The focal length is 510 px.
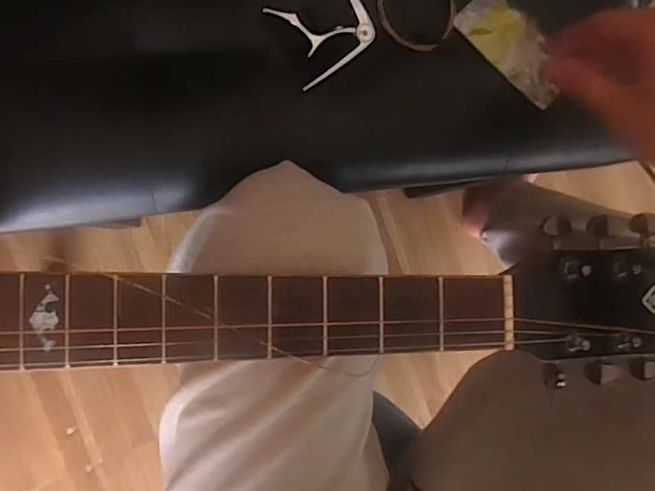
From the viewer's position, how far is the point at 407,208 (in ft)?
2.988

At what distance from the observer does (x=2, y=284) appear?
25.1 centimetres

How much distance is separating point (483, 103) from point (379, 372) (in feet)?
2.034

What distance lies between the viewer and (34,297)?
255mm

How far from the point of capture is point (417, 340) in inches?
11.61

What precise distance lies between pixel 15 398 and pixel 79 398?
9.6cm

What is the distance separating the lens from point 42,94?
0.327 metres

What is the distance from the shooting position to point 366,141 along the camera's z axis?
0.423 metres

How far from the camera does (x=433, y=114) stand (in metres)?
0.417

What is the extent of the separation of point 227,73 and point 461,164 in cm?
20.3

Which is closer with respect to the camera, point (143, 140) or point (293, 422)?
point (293, 422)

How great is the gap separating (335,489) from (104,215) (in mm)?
245

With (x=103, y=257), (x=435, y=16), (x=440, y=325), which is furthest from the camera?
(x=103, y=257)

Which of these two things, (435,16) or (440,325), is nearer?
(440,325)

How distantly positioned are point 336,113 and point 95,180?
19.2 centimetres

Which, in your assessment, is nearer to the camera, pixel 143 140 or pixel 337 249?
pixel 337 249

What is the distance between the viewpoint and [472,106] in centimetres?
41.4

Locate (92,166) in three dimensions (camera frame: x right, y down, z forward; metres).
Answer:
(-0.167, -0.056, 0.350)

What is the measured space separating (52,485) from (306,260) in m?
0.773

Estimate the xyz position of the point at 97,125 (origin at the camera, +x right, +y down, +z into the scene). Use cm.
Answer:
(-16.2, -8.4, 34.4)

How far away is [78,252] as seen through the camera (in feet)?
2.679

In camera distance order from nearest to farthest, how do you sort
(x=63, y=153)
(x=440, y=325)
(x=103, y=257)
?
1. (x=440, y=325)
2. (x=63, y=153)
3. (x=103, y=257)

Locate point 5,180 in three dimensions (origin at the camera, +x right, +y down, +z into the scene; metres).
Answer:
(-0.220, -0.045, 0.333)
